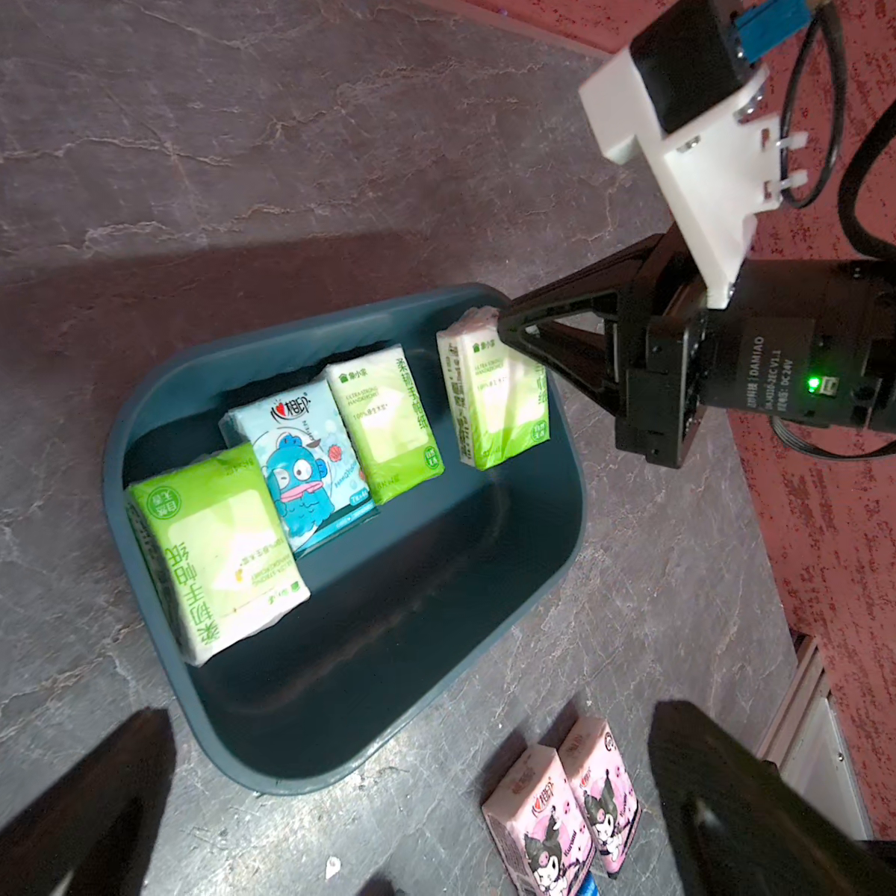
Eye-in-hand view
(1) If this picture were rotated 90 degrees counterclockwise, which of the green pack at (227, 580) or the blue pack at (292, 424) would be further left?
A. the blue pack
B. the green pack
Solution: A
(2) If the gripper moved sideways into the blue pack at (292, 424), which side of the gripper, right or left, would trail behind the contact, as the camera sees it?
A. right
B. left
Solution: A
